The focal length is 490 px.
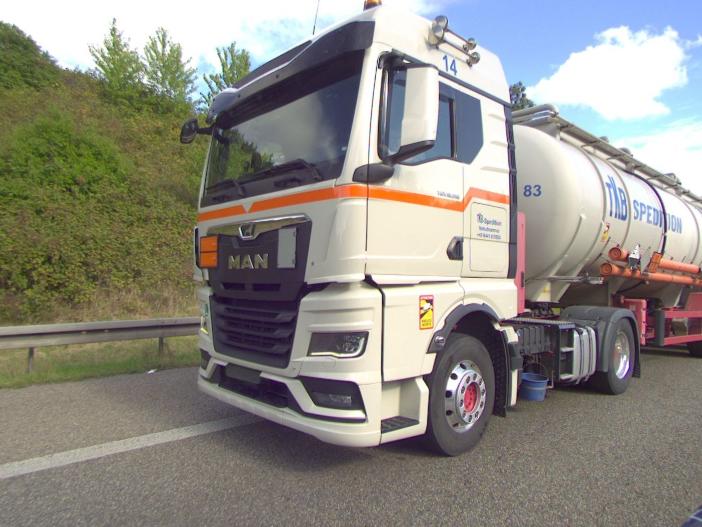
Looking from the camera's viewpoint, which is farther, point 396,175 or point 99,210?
point 99,210

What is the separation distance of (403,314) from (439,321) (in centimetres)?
41

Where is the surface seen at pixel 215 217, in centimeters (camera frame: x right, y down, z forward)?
(-130, -42, 469)

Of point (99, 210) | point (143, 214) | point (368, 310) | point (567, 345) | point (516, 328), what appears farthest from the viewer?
point (143, 214)

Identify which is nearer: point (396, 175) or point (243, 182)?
point (396, 175)

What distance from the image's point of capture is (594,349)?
6.13m

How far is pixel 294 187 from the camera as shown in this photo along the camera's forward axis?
12.5 ft

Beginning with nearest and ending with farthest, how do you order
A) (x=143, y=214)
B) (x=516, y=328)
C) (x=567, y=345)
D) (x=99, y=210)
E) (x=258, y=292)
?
1. (x=258, y=292)
2. (x=516, y=328)
3. (x=567, y=345)
4. (x=99, y=210)
5. (x=143, y=214)

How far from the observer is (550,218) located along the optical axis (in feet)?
20.5

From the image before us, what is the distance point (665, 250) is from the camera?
28.2 ft

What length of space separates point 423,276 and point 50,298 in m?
9.40

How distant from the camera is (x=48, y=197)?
11641 millimetres

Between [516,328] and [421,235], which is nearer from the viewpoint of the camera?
[421,235]

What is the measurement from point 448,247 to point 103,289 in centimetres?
967

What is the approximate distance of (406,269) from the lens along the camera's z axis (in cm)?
372

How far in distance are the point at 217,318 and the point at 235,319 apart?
0.35 metres

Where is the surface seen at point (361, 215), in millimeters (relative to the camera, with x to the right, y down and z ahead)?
(66, -315, 3414)

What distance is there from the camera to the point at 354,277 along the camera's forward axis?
3.42 metres

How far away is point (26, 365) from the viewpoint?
834cm

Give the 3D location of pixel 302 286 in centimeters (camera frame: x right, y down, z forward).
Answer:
(-37, 16, 370)

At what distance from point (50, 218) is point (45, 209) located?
1.17ft

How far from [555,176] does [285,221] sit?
13.0 feet

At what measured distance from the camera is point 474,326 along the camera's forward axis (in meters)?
5.03
